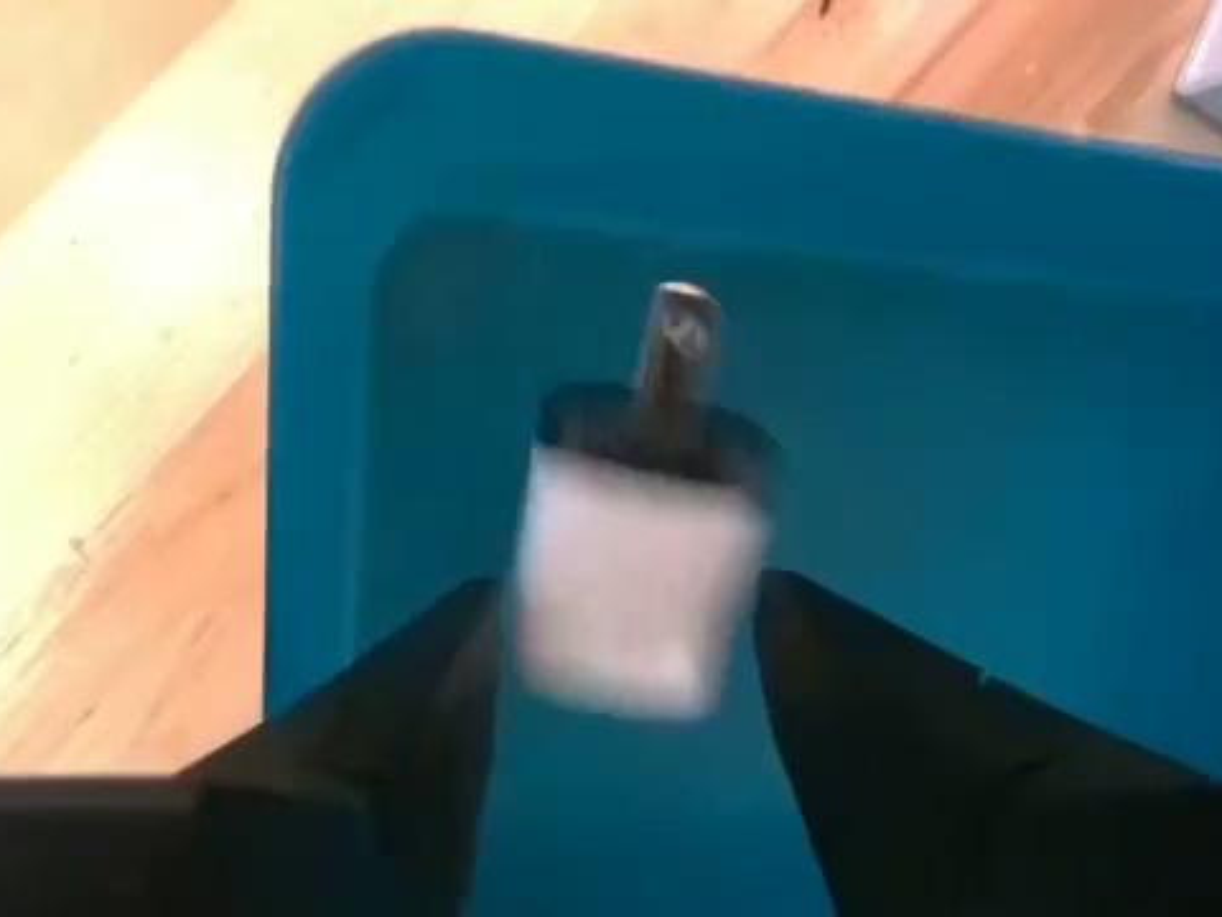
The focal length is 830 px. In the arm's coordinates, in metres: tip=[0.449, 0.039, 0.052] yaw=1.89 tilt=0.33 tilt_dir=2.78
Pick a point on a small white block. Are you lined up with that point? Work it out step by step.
Small white block: at (632, 561)
Where the gripper would land: (639, 610)
Gap right in the picture ≈ -0.004 m
Gap up in the picture ≈ 0.009 m
Picture right, in the arm's axes = (cos(yaw), sin(yaw)) = (cos(1.89), sin(1.89)) = (-0.314, 0.949)
Picture up, in the arm's axes = (-sin(yaw), cos(yaw)) = (-0.949, -0.314)
Move = gap right × picture right + gap up × picture up = -0.004 × (-0.314, 0.949) + 0.009 × (-0.949, -0.314) = (-0.007, -0.007) m
New position = tip + move = (0.449, 0.039) + (-0.007, -0.007) = (0.442, 0.032) m
Distance to move = √((-0.007)² + (-0.007)²) = 0.010 m
Lined up (within 0.02 m)? 0.010 < 0.02, so yes
